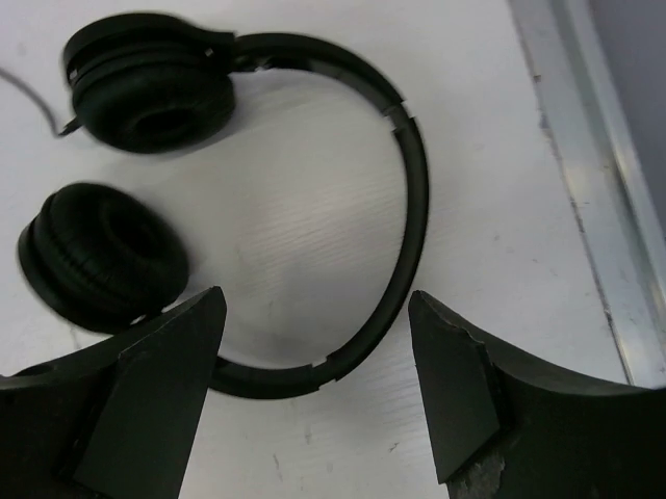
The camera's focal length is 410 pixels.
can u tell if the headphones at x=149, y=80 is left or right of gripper left
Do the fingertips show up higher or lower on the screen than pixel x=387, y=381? higher
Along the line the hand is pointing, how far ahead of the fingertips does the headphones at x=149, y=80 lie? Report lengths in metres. roughly 0.071 metres
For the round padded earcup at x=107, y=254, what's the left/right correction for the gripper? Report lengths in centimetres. left 8.7 centimetres
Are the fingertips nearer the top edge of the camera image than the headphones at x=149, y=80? no
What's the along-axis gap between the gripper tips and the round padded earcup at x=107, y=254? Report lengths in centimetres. roughly 2.4 centimetres
